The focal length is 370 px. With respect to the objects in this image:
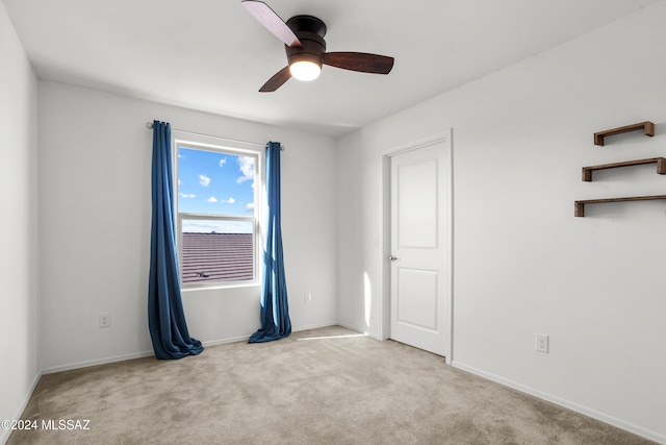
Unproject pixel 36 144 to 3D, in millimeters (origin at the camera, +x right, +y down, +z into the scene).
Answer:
(-2476, -653, 3076)

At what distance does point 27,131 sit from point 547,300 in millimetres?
4018

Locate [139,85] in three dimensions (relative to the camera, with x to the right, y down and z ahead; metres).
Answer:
(-1.72, -1.22, 3.28)

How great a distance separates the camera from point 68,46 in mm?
2617

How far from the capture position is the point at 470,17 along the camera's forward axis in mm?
2260

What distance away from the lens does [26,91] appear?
272 centimetres

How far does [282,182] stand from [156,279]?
1777 mm

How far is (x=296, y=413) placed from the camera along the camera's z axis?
2.45m

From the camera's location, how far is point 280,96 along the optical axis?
139 inches

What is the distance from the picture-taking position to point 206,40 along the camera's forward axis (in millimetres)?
2527

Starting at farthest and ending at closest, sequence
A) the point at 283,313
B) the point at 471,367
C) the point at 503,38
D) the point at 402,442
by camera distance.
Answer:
the point at 283,313 → the point at 471,367 → the point at 503,38 → the point at 402,442

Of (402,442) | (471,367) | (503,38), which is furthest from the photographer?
(471,367)

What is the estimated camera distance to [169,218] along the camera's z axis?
3555 millimetres

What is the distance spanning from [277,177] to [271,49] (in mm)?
1808

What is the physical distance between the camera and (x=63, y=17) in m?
2.28

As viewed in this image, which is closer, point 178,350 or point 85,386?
point 85,386

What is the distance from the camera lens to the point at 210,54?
2730 millimetres

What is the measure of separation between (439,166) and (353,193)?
4.33 ft

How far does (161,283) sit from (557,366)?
3316mm

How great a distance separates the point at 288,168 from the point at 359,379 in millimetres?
2597

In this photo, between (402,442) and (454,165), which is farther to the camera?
(454,165)

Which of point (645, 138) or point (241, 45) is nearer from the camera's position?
point (645, 138)

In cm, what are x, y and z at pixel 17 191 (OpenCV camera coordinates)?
(-212, -21, 247)
